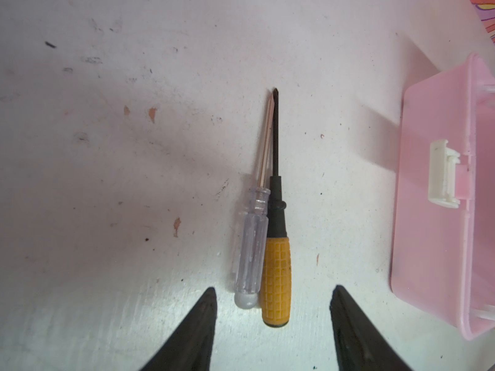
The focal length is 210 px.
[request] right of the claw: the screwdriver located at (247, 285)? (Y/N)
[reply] N
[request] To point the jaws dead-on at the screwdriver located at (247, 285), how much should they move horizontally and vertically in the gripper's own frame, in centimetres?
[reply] 1.5 centimetres left / 2.7 centimetres down
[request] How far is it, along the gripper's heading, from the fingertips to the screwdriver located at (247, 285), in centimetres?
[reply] 3.0 centimetres
